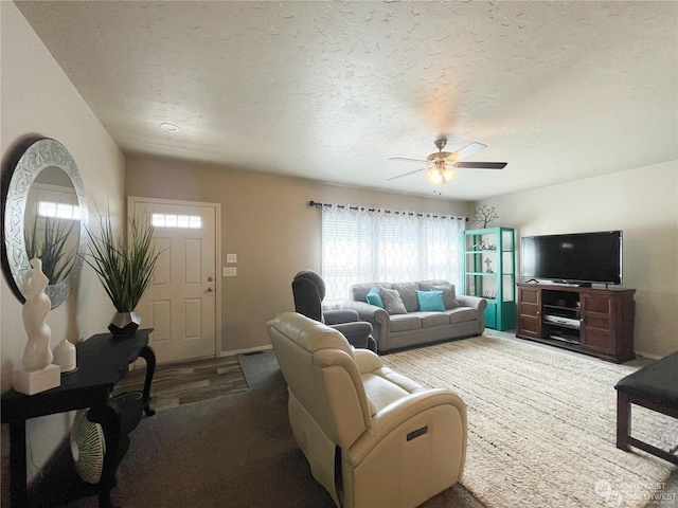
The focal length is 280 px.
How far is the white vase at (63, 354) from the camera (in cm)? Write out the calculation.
Edge pixels: (64, 338), (64, 373)
True span ≈ 18.4 cm
Apparent span = 373 - 338 = 35 px
Distance = focal length * true span / apparent span = 280 * 18.4 / 35 = 147.2 cm
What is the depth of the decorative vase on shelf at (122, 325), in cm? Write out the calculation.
Edge pixels: (109, 324), (140, 324)
True span ≈ 24.9 cm
Apparent span = 140 - 109 = 31 px
Distance = focal length * true span / apparent span = 280 * 24.9 / 31 = 224.9 cm
